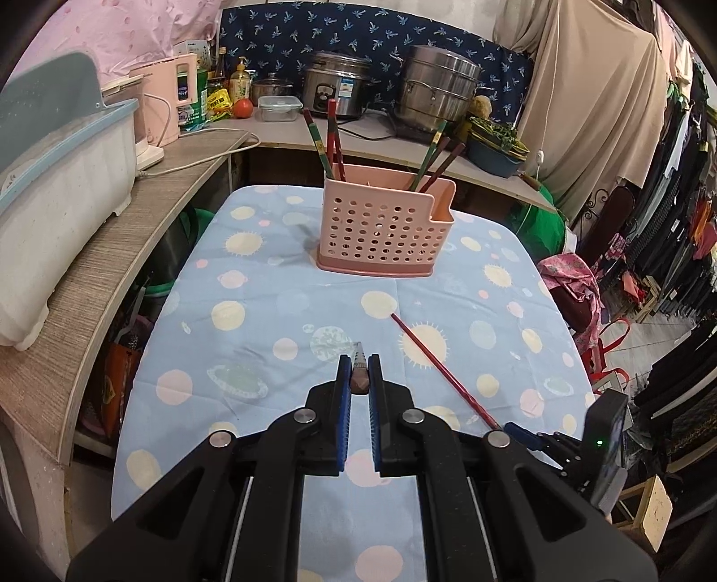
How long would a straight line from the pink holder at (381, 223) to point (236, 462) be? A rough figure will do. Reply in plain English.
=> From the pink holder at (381, 223) to point (236, 462) it is 33 cm.
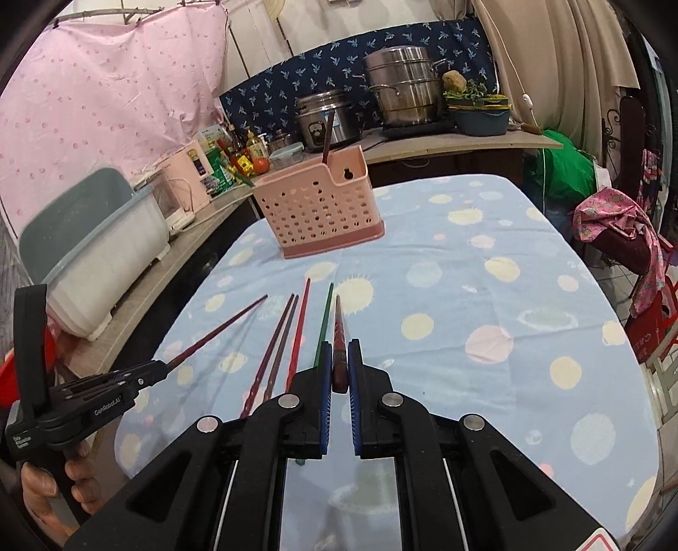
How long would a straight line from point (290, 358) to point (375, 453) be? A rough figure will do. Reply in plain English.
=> From point (290, 358) to point (375, 453) it is 24 cm.
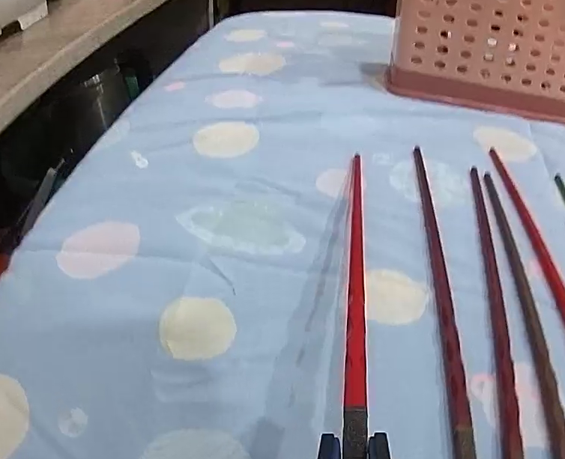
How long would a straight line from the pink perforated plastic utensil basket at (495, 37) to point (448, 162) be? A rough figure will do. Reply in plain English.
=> From the pink perforated plastic utensil basket at (495, 37) to point (448, 162) it is 13 cm.
